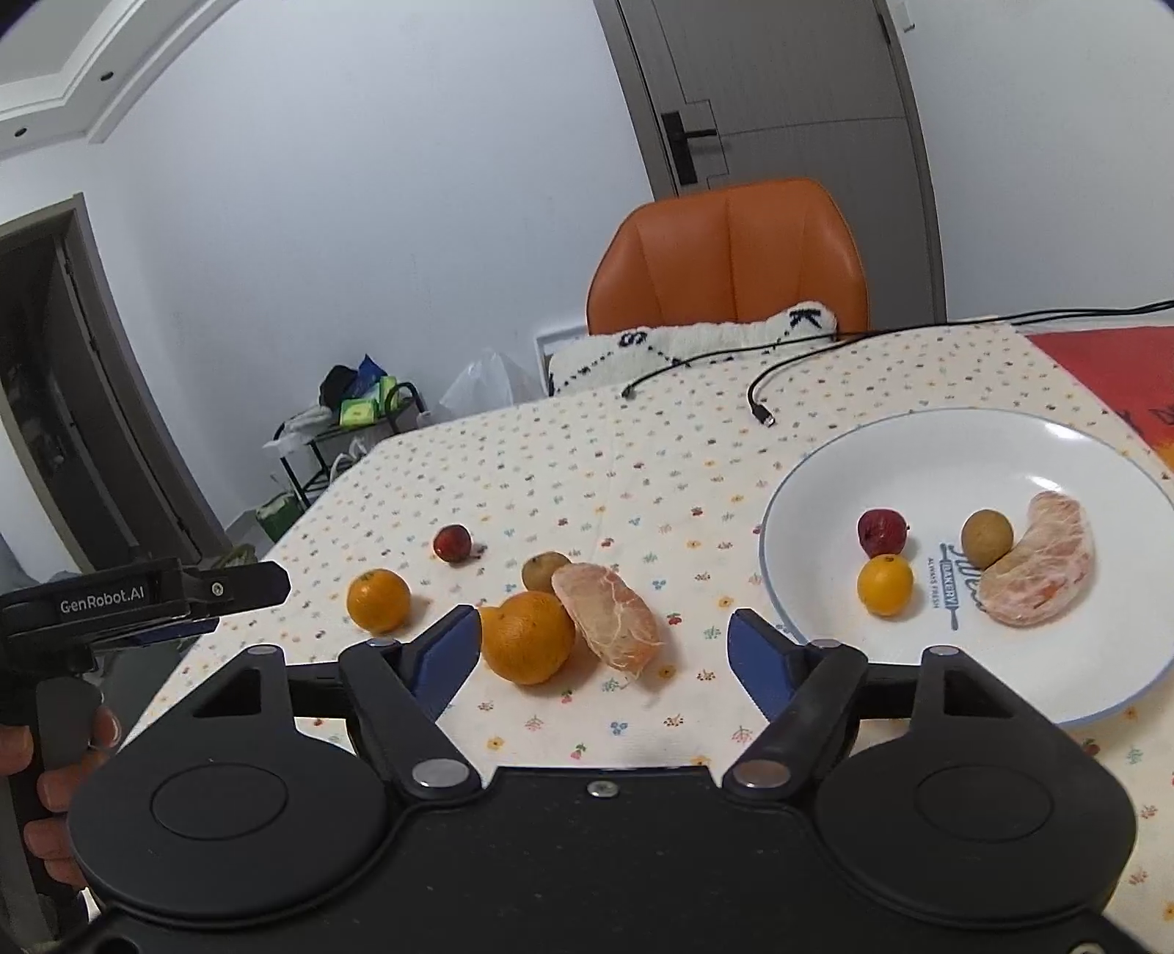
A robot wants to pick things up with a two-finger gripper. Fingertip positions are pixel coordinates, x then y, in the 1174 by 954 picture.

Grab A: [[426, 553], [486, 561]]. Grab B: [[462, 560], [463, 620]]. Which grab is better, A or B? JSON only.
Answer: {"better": "A", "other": "misses"}

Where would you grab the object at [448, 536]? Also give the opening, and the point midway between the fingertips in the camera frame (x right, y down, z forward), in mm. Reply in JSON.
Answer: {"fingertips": [[426, 548], [491, 560]], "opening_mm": 64, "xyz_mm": [-97, 45, 351]}

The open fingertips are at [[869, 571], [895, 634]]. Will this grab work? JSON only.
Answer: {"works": true}

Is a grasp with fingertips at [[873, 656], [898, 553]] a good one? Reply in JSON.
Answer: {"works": false, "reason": "blocked"}

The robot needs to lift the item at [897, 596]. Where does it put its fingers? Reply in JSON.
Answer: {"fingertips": [[838, 611], [929, 588]]}

